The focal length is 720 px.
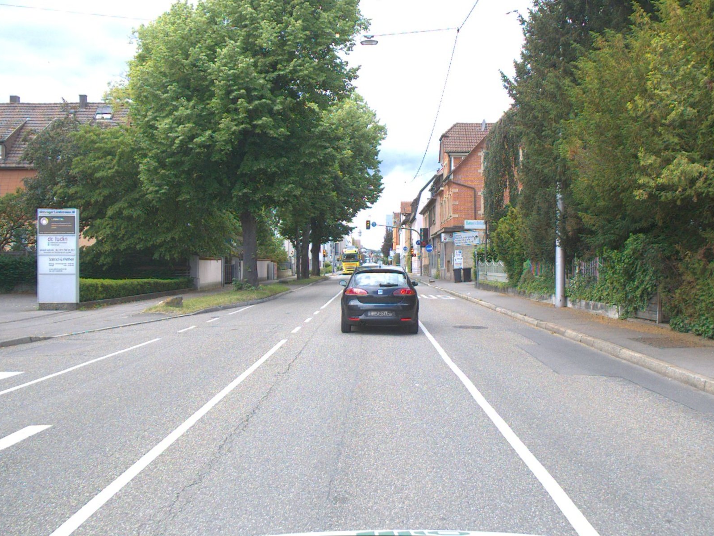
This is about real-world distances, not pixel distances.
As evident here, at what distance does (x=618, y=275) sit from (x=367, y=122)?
46172 millimetres

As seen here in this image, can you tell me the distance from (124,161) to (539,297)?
2200 centimetres

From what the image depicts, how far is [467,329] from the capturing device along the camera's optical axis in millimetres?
17069

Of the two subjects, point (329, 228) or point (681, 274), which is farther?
point (329, 228)

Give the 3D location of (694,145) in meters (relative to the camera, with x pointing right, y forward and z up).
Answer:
(5.53, 11.65, 1.90)

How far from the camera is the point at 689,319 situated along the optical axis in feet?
45.6

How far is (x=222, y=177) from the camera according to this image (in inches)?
1351

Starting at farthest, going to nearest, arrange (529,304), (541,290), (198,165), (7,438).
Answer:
(198,165)
(541,290)
(529,304)
(7,438)

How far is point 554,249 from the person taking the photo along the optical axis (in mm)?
23404

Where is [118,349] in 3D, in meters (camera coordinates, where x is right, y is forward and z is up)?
(-4.85, 14.79, -1.58)

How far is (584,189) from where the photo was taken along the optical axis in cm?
1401

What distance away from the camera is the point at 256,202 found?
106ft

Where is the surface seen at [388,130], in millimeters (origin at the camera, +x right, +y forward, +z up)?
(3261, 73581, 13438)

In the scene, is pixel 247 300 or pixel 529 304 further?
pixel 247 300

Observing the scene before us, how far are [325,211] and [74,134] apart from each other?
2739 centimetres

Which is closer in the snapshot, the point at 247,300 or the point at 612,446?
the point at 612,446

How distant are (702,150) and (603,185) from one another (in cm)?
198

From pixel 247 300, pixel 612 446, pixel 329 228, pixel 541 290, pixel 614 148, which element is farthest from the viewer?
pixel 329 228

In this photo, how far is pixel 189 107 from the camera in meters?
30.3

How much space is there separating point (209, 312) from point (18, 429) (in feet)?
58.9

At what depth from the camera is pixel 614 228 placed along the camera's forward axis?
17507mm

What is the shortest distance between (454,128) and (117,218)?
31676mm

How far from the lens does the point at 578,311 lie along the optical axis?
20495mm
